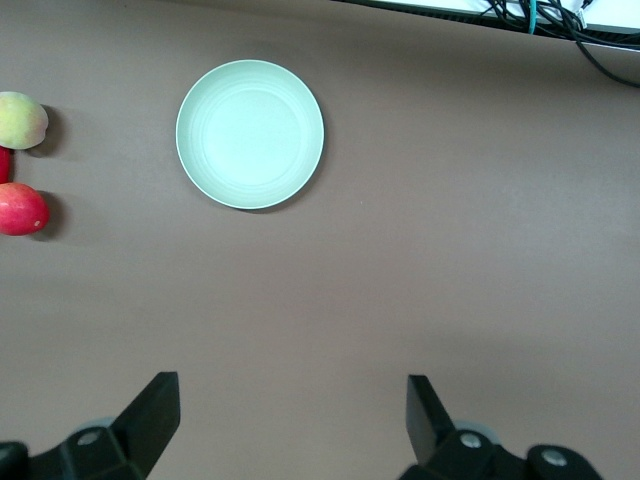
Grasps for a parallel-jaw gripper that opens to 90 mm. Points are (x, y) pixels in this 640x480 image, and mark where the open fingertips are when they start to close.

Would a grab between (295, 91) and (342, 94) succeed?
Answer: No

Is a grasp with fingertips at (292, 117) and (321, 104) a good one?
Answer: Yes

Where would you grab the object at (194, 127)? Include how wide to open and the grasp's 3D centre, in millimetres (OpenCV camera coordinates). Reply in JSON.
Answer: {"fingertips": [[170, 143], [214, 140]], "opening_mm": 71, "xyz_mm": [-205, -157, 610]}

